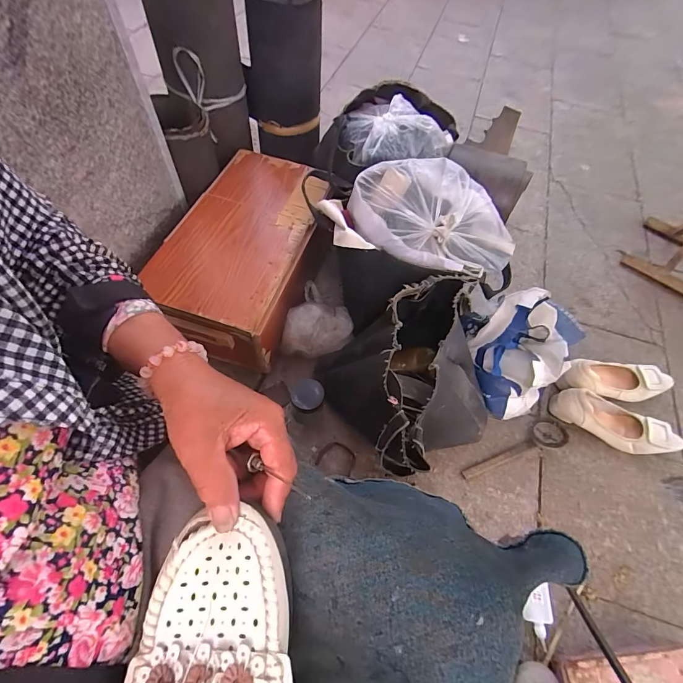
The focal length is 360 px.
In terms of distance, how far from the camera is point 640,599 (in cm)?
60.6

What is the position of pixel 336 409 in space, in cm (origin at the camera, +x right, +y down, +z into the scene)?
(-0.9, 13.3, 70.2)

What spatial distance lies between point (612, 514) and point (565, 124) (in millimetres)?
1319

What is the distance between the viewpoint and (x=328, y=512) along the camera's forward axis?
265 millimetres

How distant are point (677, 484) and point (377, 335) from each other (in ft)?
2.19

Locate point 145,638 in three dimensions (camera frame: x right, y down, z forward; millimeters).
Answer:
(-115, 175, 213)

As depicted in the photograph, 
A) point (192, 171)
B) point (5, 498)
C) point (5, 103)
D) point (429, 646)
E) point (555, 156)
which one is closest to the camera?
point (5, 498)

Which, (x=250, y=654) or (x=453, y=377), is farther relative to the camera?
(x=453, y=377)

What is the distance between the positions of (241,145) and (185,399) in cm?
80.9

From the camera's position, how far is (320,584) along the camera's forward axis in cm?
24.0

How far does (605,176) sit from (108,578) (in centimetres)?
152.7

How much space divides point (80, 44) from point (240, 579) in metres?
0.66

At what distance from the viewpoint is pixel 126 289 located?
0.900 ft

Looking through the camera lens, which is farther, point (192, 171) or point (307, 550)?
point (192, 171)

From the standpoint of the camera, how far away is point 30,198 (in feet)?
0.85

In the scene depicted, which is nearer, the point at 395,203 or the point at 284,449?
the point at 284,449

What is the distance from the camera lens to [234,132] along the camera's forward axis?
82.9 centimetres

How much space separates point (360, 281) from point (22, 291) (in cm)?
69.2

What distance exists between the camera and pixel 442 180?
65.8 centimetres

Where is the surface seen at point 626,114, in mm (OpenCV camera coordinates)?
(982, -781, 1245)

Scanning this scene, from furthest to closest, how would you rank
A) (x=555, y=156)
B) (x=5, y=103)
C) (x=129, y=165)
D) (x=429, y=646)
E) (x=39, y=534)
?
(x=555, y=156), (x=129, y=165), (x=5, y=103), (x=429, y=646), (x=39, y=534)

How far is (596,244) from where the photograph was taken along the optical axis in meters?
1.02

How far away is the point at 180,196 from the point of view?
0.76m
